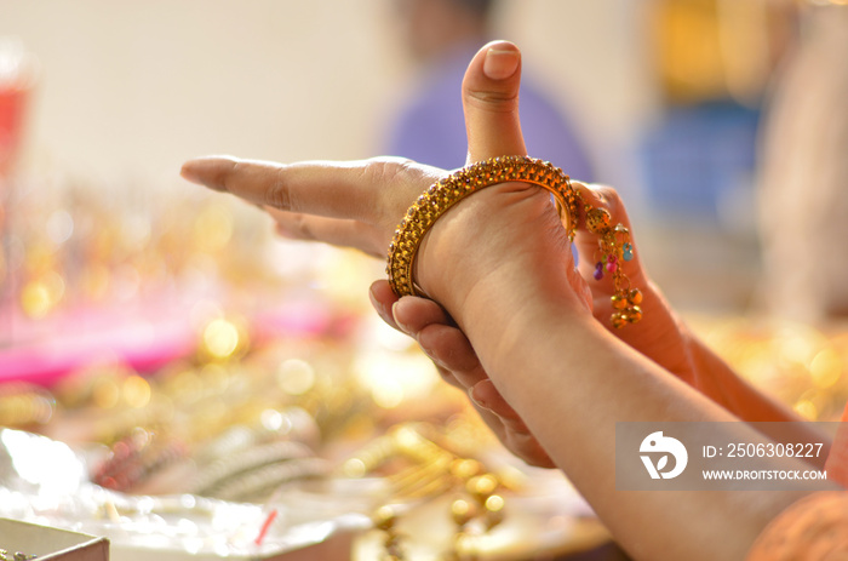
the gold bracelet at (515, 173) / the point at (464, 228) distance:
2.7 centimetres
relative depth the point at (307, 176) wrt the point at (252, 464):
-17.5 centimetres
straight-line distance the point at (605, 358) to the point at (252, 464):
28.9 centimetres
